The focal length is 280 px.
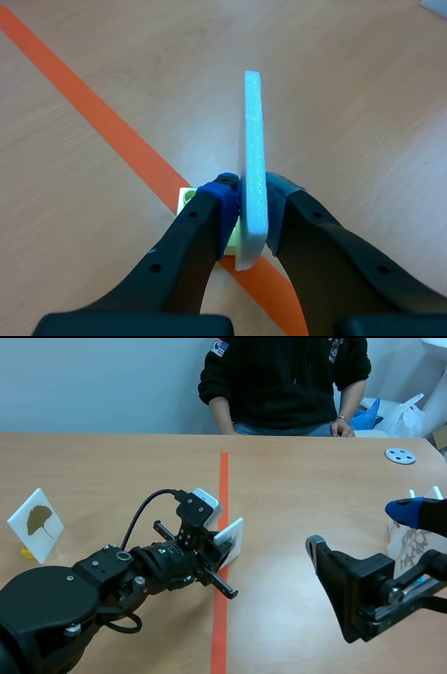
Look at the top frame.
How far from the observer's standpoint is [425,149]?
173mm

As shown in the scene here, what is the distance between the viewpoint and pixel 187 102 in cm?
19.6

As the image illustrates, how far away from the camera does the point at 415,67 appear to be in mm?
204

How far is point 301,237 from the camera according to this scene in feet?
0.294

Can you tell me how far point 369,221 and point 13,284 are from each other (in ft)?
0.645

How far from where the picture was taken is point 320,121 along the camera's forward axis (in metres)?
0.185

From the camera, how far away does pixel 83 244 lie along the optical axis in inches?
6.03

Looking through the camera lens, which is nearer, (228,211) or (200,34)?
(228,211)

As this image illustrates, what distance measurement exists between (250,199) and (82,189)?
124 mm

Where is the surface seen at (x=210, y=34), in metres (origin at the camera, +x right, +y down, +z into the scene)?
(-0.013, -0.115, 0.227)

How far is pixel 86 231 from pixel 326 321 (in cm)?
13.4

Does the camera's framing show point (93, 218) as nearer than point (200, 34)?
Yes

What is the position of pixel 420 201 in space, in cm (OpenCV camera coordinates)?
(11.3, 1.6, 15.8)

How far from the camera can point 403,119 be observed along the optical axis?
183mm

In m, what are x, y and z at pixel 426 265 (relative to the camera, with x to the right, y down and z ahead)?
(0.105, 0.048, 0.142)

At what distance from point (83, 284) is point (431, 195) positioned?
0.201 metres

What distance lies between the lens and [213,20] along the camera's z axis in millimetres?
235

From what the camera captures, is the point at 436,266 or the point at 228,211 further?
the point at 436,266

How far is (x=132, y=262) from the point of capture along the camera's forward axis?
148 millimetres

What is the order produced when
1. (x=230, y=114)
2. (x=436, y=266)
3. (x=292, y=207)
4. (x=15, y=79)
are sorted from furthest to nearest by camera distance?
1. (x=15, y=79)
2. (x=230, y=114)
3. (x=436, y=266)
4. (x=292, y=207)

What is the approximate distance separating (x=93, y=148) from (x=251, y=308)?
0.455 feet

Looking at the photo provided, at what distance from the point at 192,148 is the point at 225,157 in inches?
0.87

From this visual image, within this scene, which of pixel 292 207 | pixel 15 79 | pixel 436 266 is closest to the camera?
pixel 292 207
